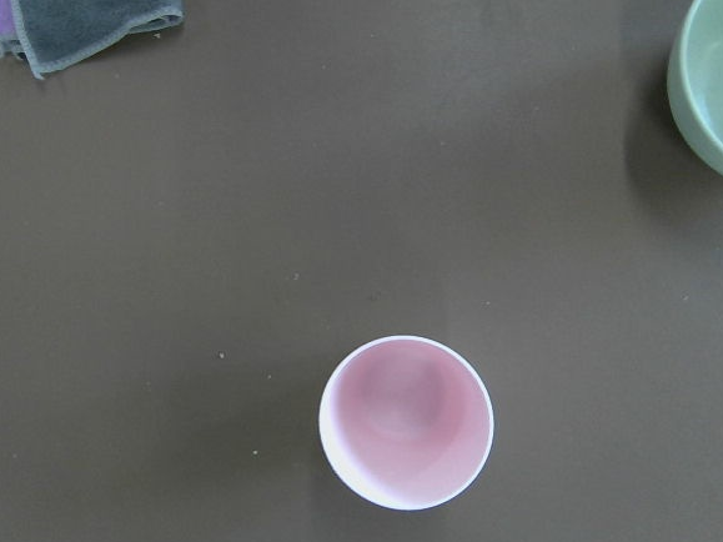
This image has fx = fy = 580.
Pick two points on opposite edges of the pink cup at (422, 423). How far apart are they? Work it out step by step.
Physical size: about 7.7 cm
Edge pixels: (319, 423), (493, 423)
Apparent size = 493 - 319 = 174 px
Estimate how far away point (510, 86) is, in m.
0.348
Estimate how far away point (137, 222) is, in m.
0.363
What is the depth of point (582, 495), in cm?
32.4
